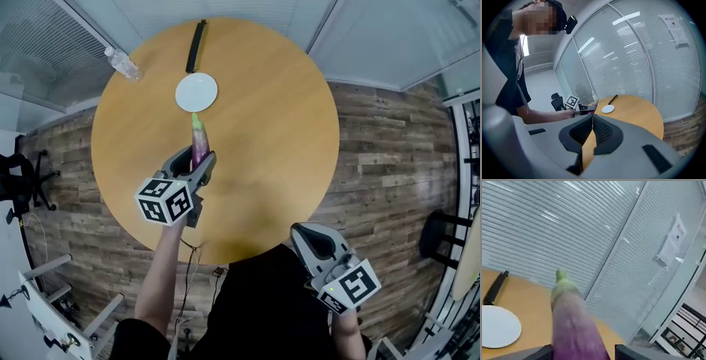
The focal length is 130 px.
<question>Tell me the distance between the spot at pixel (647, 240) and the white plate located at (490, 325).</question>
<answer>roughly 1101 mm</answer>
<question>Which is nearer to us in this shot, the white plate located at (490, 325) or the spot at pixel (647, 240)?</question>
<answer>It looks like the white plate located at (490, 325) is nearer.</answer>
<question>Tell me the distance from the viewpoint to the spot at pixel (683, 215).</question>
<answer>About 1157 mm from the camera.</answer>
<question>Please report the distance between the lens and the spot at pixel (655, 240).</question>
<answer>1071 mm, roughly.</answer>
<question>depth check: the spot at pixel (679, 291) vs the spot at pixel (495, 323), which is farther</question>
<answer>Farther: the spot at pixel (679, 291)</answer>
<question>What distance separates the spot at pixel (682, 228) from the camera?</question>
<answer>I'd say 1221 mm.</answer>
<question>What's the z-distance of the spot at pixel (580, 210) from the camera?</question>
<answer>Around 678 mm.</answer>
